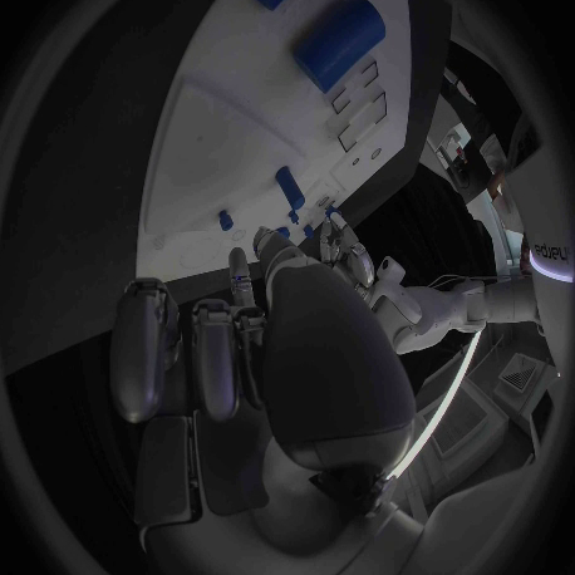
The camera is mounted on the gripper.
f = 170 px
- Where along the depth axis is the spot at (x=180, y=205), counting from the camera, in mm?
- It's roughly 121 mm from the lens.
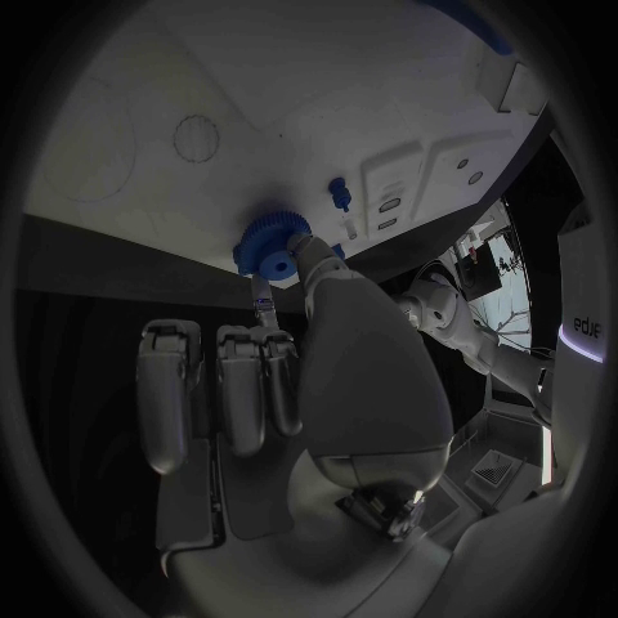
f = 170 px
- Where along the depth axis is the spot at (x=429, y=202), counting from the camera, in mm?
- It's roughly 165 mm from the lens.
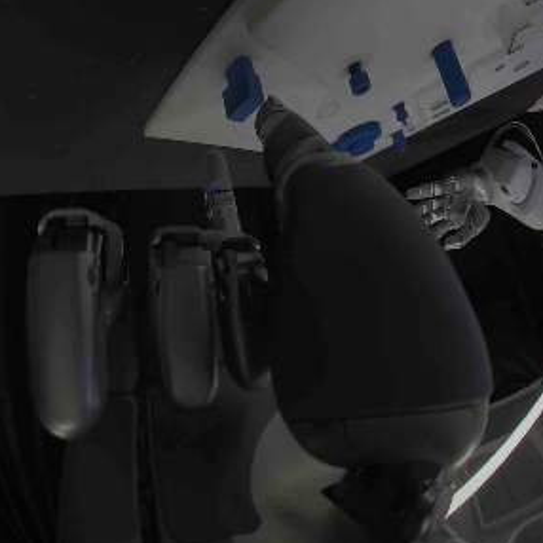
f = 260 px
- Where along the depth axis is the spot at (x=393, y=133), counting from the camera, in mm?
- It's roughly 337 mm from the lens.
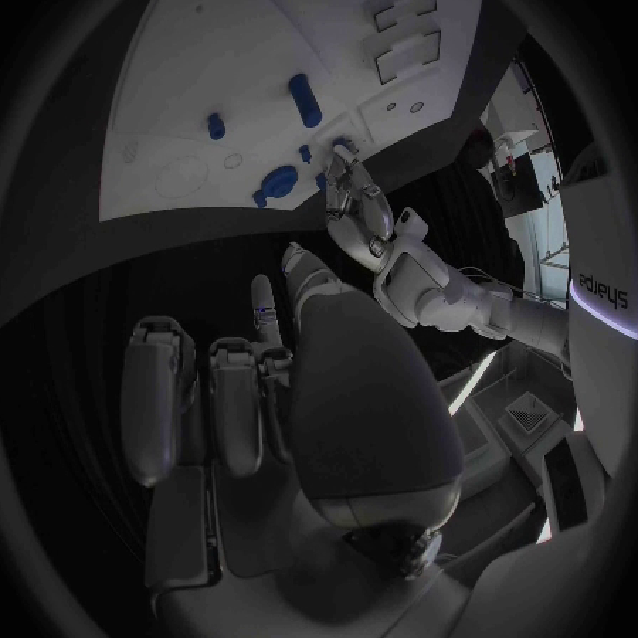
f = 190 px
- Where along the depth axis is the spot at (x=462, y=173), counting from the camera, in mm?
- It's roughly 1005 mm from the lens.
